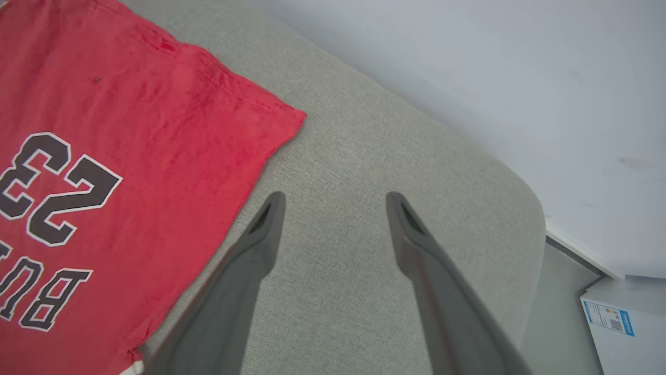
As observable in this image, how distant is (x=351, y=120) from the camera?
0.972 ft

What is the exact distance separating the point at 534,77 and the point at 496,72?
0.05 m

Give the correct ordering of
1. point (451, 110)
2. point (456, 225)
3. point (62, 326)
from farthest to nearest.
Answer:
point (451, 110)
point (456, 225)
point (62, 326)

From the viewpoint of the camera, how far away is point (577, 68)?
316mm

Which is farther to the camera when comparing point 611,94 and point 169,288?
point 611,94

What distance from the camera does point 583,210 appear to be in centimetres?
55.1

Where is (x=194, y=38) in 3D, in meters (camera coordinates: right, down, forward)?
(-0.149, -0.160, 0.271)

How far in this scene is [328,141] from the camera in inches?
11.06

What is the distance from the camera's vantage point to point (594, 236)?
0.62 m

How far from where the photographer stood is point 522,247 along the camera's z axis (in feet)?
1.08

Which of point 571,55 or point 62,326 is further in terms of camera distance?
point 571,55

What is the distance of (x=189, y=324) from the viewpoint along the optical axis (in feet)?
0.18

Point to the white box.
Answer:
(632,349)

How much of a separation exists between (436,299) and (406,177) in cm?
24.2

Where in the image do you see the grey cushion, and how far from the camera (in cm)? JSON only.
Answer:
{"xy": [354, 291], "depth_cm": 25.7}

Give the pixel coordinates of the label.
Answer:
[608,318]

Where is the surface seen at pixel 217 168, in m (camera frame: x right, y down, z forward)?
(-0.110, -0.017, 0.245)

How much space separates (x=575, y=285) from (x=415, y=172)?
0.86 metres

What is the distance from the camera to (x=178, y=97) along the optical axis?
0.25 meters

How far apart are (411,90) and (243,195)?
376 millimetres
